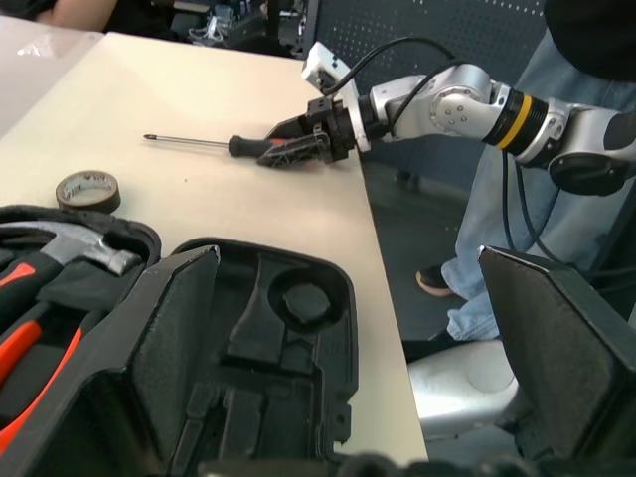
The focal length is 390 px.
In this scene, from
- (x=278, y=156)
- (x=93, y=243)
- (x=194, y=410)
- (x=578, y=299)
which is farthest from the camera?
(x=278, y=156)

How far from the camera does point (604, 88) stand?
2.248ft

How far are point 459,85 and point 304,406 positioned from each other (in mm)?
314

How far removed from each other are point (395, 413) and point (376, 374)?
0.029m

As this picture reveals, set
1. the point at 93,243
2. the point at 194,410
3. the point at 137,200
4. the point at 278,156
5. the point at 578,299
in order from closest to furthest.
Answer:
the point at 578,299 → the point at 194,410 → the point at 93,243 → the point at 137,200 → the point at 278,156

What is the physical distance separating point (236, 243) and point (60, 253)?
125 mm

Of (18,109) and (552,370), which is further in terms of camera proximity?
(18,109)

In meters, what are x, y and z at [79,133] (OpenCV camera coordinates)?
(-0.261, -0.117, 0.425)

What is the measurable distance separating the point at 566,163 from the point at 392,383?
0.265m

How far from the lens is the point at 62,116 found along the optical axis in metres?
0.443

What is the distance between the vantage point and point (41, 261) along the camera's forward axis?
27.0cm

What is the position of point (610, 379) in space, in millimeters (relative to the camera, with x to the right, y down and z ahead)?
(45, 22, 60)

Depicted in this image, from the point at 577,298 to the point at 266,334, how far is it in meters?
0.215

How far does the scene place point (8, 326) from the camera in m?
0.240

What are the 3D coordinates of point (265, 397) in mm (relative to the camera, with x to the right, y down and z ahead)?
(-32, 96, 238)

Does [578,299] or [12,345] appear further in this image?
[12,345]

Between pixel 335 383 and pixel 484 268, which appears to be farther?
pixel 335 383

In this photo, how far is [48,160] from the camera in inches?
15.13

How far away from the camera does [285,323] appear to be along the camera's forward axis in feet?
0.896

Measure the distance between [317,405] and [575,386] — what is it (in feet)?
0.622

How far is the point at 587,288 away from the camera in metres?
0.072

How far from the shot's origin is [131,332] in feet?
0.207

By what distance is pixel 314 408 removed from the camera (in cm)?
23.9
